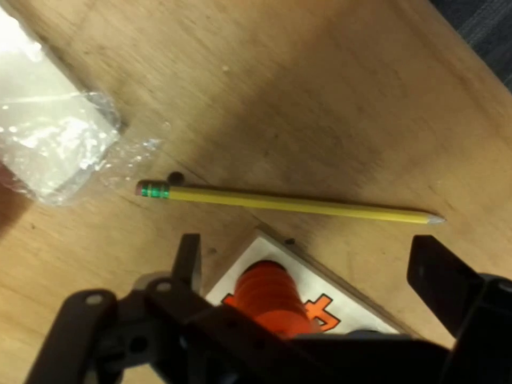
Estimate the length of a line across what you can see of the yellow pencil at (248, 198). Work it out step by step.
Actual size ≈ 18.3 cm
Opposite edges: (136, 187), (444, 219)
Apparent size = √((444 - 136)² + (219 - 187)²) = 310 px
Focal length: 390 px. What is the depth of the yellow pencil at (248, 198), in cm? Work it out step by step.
Distance from the camera = focal length × actual size / apparent size = 390 × 18.3 / 310 = 23.0 cm
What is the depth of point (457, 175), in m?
0.231
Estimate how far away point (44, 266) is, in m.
0.227
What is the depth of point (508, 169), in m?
0.232
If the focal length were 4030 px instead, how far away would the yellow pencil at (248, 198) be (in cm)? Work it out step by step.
Distance from the camera = focal length × actual size / apparent size = 4030 × 18.3 / 310 = 237.9 cm
